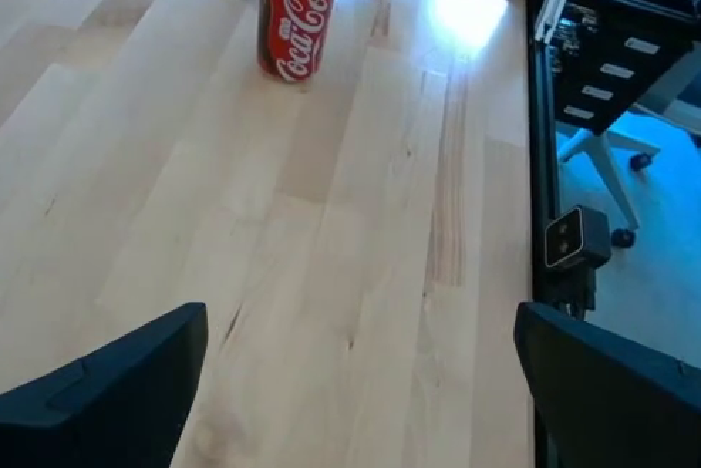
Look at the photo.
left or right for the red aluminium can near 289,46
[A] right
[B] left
B
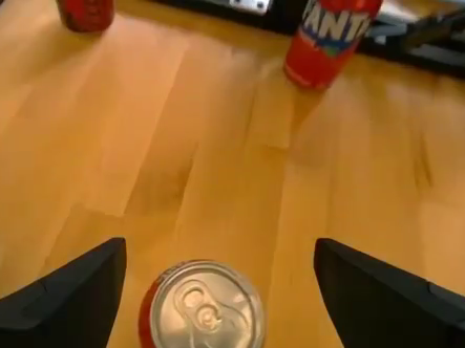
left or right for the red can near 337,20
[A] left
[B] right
B
